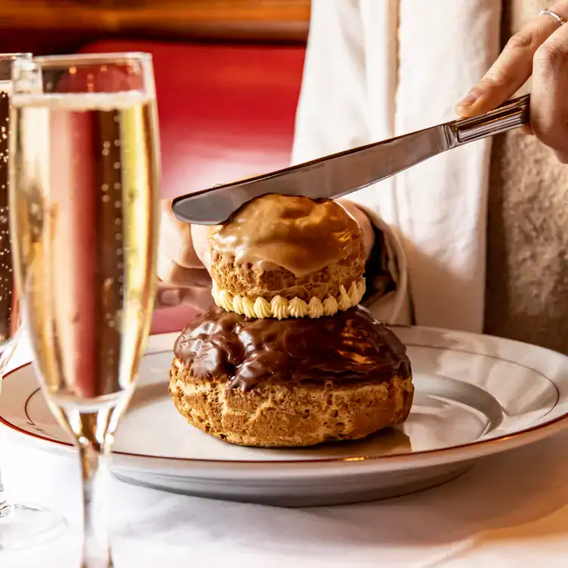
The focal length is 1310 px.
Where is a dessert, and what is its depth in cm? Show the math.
Location: (289, 333)
Edge pixels: (278, 197), (298, 444)
Span in the image = sqrt((298 - 278)^2 + (444 - 197)^2) = 248 px
Real span ≈ 11.6 cm
Depth = focal length * real span / span in the image = 1310 * 11.6 / 248 = 61.3 cm
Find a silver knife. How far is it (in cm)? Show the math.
Location: (350, 167)
Edge pixels: (174, 215), (528, 112)
Span in the image = sqrt((528 - 174)^2 + (215 - 112)^2) = 369 px
Real span ≈ 17.5 cm
Depth = focal length * real span / span in the image = 1310 * 17.5 / 369 = 62.1 cm
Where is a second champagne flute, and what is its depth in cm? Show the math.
Location: (85, 242)
Edge pixels: (81, 57), (89, 567)
Span in the image = sqrt((89 - 81)^2 + (567 - 57)^2) = 510 px
Real span ≈ 17.5 cm
Depth = focal length * real span / span in the image = 1310 * 17.5 / 510 = 45.0 cm
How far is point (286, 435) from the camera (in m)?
0.61
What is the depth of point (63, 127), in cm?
44.2
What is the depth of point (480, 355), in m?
0.71
